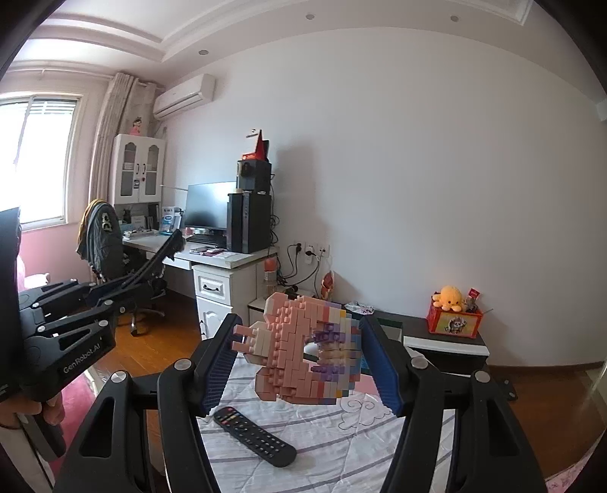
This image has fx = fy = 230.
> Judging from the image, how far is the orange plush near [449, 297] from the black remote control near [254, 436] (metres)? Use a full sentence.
The distance from the orange plush near [449, 297] to the black remote control near [254, 436] is 1.25 m.
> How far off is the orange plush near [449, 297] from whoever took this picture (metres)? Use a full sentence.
The orange plush near [449, 297] sits 1.12 m from the camera.
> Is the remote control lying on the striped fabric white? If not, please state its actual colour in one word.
Black
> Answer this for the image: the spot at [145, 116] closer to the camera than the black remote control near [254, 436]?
no
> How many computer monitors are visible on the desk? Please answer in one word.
One
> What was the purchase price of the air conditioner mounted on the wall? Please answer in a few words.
Cannot be determined from the photo.
